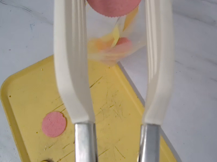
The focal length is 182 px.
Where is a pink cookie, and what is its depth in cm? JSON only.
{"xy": [53, 124], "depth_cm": 32.4}
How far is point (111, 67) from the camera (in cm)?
36.7
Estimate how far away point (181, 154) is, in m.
0.31
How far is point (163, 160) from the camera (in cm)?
30.6
